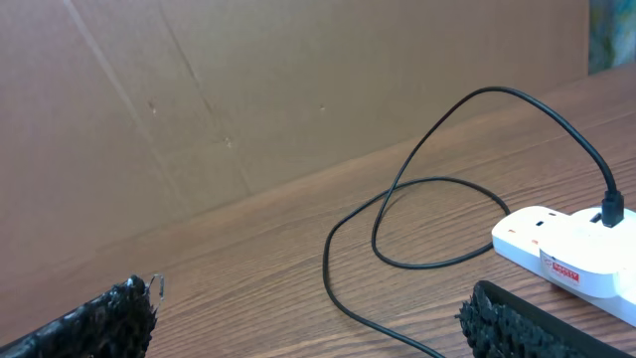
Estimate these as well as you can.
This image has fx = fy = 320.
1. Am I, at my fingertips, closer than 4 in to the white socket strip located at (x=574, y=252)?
no
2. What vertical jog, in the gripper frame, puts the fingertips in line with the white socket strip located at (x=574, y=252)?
down: 2.8 in
